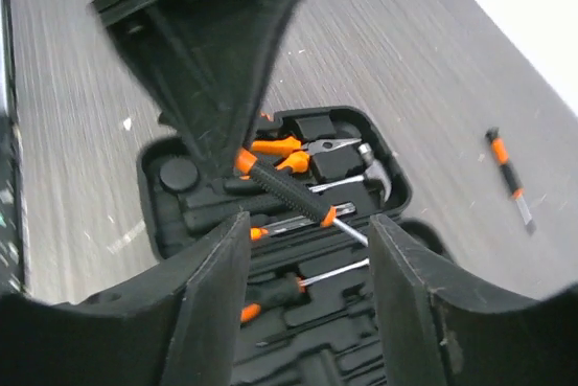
Query: How far would my fingertips travel in a straight line to get to the orange handle at (279,146)?
Result: 28.3 cm.
Query: Along the approach direction, how far must the gripper still advance to reach the tool case at (309,356)?
Result: 1.3 cm.
Query: For alignment with the small screwdriver at (513,183), what lateral step should the arm take?
Result: Right by 24.0 cm.
Query: The small screwdriver at (513,183) — how far ahead of the fingertips along the approach axis?
Result: 22.0 cm.
